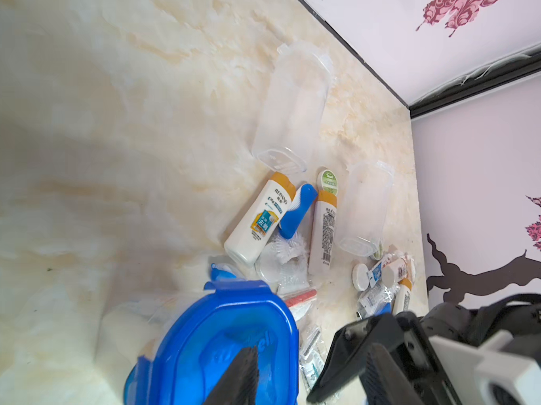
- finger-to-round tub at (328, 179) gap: 36 cm
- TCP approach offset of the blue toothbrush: 27 cm
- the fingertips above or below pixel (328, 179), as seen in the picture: below
